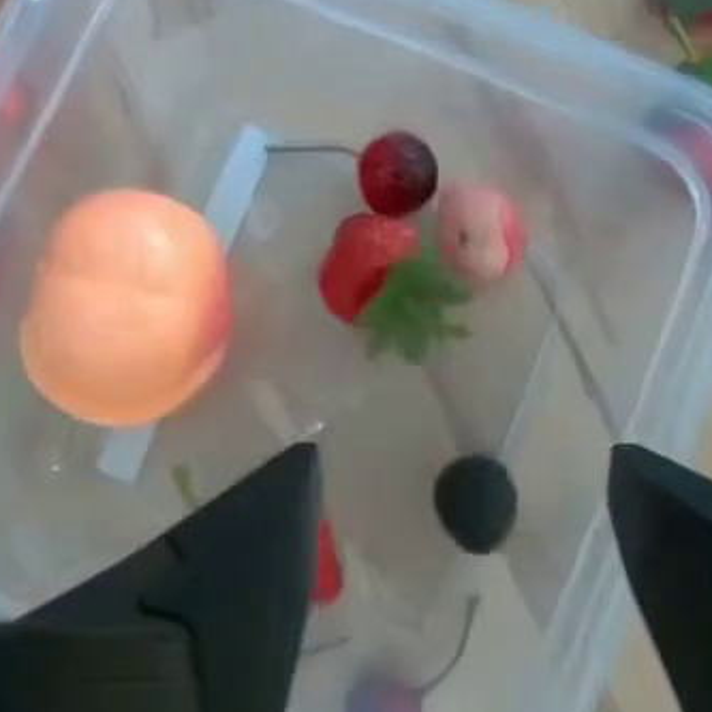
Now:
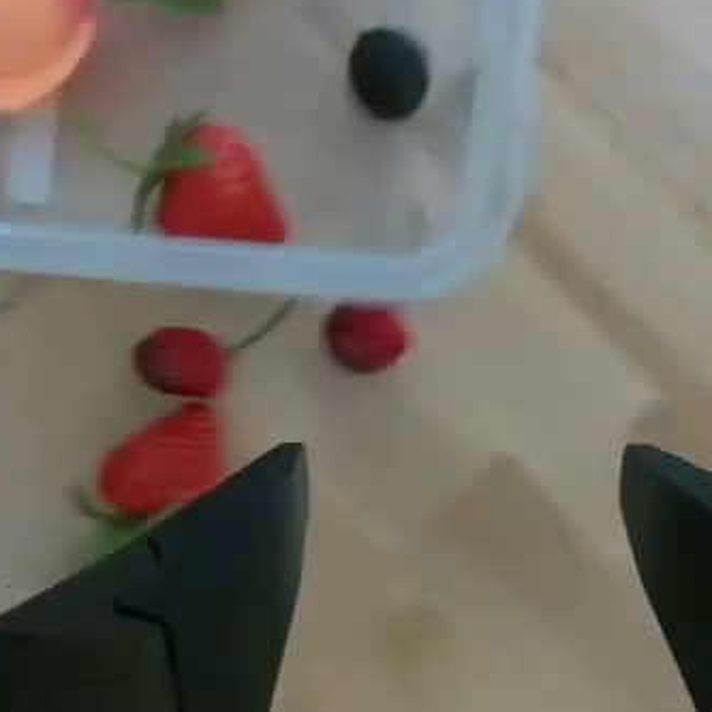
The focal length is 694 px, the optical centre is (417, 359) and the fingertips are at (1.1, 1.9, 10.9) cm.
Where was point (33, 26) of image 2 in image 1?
[162, 366]
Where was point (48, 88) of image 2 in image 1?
[158, 412]
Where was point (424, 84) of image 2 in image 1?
[510, 520]
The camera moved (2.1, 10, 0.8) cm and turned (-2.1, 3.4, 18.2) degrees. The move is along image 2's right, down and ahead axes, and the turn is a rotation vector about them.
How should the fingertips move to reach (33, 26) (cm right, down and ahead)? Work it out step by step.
Same point in image 1: (162, 366)
Lens distortion: small
With the camera's turn undone = (162, 366) rotated by (2.1, -3.4, -18.2) degrees = (127, 428)
Parallax in y = 428 - 26 = 402 px
Pixels from centre = 428 - 359 = 69 px
Depth = (focal length · move down - pixels from centre · move ahead) / parallax = (694 · 10 - 69 · 0.8) / 402 = (6940 - 55.2) / 402 = 6884.8 / 402 = 17.1 cm
Right of the camera ≈ -9.6 cm
Down from the camera ≈ -8.3 cm
Offset = (right, down, depth) - fingertips = (-9.6, -8.3, 17.1) - (1.1, 1.9, 10.9) = (-10.7, -10.2, 6.2) cm
Would closing now pinch that exact spot? no
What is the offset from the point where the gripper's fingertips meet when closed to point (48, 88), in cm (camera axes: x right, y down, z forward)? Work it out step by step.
Same point in image 1: (158, 412)
Lens distortion: small
With the camera's turn undone = (158, 412) rotated by (2.1, -3.4, -18.2) degrees = (138, 474)
Parallax in y = 474 - 88 = 386 px
Pixels from centre = 474 - 359 = 115 px
Depth = (focal length · move down - pixels from centre · move ahead) / parallax = (694 · 10 - 115 · 0.8) / 386 = (6940 - 92) / 386 = 6848 / 386 = 17.7 cm
Right of the camera = (x - centre x) · depth / focal length = (48 - 417) · 17.7 / 694 = -9.4 cm
Down from the camera = (y - centre y) · depth / focal length = (88 - 359) · 17.7 / 694 = -6.9 cm
Offset = (right, down, depth) - fingertips = (-9.4, -6.9, 17.7) - (1.1, 1.9, 10.9) = (-10.5, -8.8, 6.8) cm
Would closing now pinch that exact spot? no
